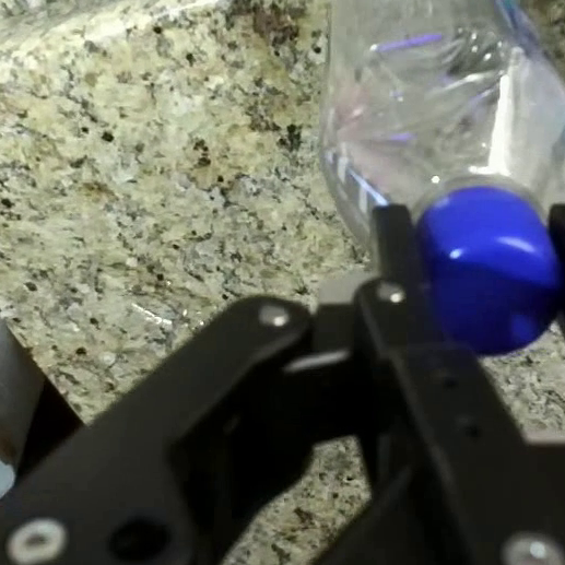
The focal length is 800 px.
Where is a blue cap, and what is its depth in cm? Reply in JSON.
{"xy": [484, 236], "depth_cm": 16.8}
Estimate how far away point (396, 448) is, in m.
0.100
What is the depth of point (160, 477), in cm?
8.8
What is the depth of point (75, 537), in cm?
8.0
